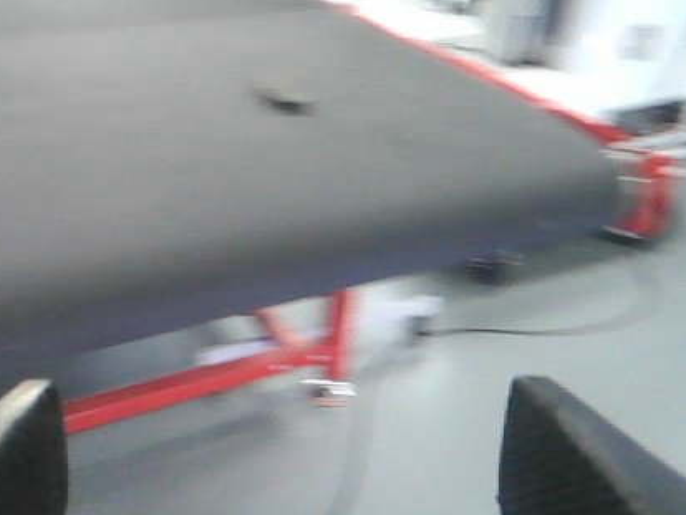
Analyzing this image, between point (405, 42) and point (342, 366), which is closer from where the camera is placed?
point (405, 42)

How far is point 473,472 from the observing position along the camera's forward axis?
1.572 meters

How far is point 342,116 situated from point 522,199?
226 mm

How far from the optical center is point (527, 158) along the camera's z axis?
2.777 feet

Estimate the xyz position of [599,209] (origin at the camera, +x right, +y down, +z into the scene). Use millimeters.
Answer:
(263, -50, 867)

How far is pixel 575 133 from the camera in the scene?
929 mm

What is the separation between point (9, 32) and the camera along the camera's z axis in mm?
1133

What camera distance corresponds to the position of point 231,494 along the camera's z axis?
146.7 cm

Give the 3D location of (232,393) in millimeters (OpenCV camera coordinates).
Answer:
(-228, 280, 1689)

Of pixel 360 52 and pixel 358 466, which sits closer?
pixel 360 52

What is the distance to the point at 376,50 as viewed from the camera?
1142 mm

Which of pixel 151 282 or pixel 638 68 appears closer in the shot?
pixel 151 282

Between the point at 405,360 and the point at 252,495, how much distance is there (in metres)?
0.529

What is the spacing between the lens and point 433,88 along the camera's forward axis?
1.010m

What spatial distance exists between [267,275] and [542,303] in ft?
5.052

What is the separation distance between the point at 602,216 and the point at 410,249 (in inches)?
9.71

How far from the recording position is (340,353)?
1705 millimetres
